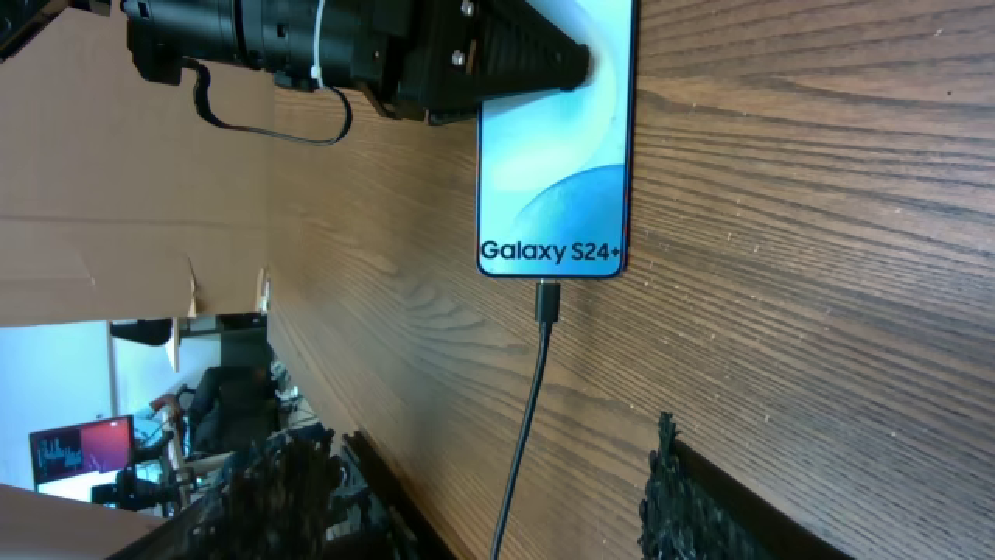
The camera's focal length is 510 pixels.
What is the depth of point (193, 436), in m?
2.862
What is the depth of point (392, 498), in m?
0.464
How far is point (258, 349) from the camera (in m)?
3.303
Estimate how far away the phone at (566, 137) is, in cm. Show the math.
True size ≈ 7.7 cm
Endpoints: (479, 135), (631, 140)
Size in the image = √((631 − 479)² + (140 − 135)²) = 152 px
Distance = focal length × true size / size in the image = 510 × 7.7 / 152 = 25.8 cm
